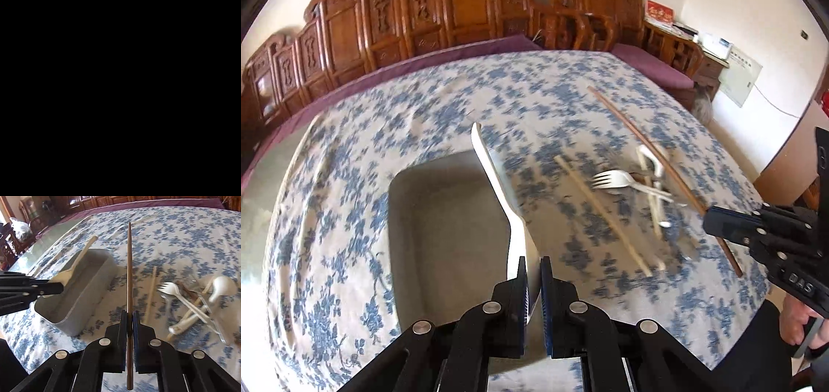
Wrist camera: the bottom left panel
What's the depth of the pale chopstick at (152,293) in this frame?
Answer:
Approximately 267 mm
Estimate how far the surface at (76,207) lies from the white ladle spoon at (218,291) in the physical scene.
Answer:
Approximately 1922 mm
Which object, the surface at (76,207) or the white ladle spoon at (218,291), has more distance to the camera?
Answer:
The surface at (76,207)
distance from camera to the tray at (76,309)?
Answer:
Approximately 235 mm
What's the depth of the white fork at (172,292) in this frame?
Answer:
Approximately 228 mm
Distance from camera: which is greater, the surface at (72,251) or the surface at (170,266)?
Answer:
The surface at (72,251)
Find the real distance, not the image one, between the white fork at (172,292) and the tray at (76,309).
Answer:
Approximately 169 mm
